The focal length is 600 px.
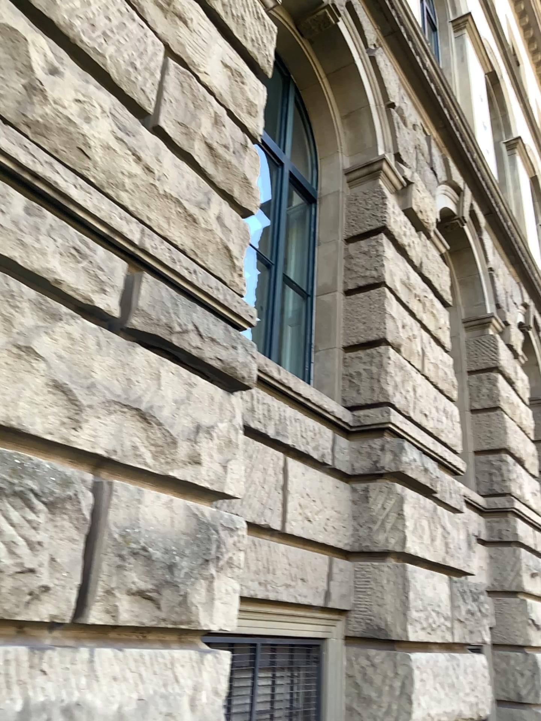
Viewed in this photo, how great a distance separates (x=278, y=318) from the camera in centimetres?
449

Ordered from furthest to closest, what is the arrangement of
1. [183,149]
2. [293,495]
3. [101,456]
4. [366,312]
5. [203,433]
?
1. [366,312]
2. [293,495]
3. [183,149]
4. [203,433]
5. [101,456]

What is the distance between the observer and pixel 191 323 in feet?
8.44

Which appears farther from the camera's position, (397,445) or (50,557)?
(397,445)

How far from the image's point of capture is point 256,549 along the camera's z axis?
3.30 meters

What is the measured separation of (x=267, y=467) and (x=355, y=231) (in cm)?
231

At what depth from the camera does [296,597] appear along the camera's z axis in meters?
3.52

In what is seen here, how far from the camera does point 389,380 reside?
4602 millimetres

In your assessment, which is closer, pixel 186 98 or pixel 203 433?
pixel 203 433

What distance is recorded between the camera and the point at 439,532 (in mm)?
4879

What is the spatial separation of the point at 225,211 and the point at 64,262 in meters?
1.26

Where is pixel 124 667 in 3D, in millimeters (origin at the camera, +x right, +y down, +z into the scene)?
(-467, 1010, 1928)

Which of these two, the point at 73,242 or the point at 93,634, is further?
the point at 73,242

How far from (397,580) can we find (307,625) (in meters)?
0.63

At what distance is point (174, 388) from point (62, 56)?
133cm

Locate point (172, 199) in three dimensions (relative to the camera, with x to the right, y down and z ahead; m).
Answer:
(-0.44, -0.69, 2.69)

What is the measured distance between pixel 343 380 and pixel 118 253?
2475mm

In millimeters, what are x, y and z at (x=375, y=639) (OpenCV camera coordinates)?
(641, 1743, 3654)

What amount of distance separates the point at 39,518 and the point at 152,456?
21.3 inches

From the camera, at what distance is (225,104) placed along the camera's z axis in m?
3.29

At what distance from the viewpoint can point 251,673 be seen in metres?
3.45

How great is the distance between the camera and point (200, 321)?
269cm

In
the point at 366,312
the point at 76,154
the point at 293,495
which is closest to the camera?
the point at 76,154
